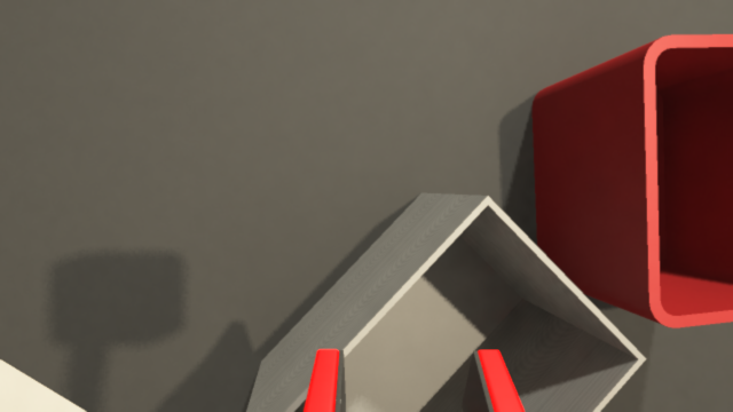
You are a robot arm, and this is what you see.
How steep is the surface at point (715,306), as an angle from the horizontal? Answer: 89 degrees
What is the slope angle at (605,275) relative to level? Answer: 90 degrees
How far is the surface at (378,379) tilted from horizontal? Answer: 0 degrees
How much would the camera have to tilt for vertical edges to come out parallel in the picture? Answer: 82 degrees
